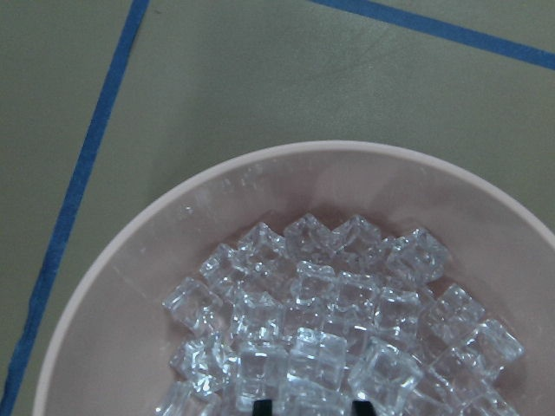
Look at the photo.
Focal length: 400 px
the ice near [203, 360] aperture needed: 0.027 m.
depth of the bowl: 0.164 m.
real distance the bowl near [114, 341] to the ice near [203, 360]: 0.043 m.
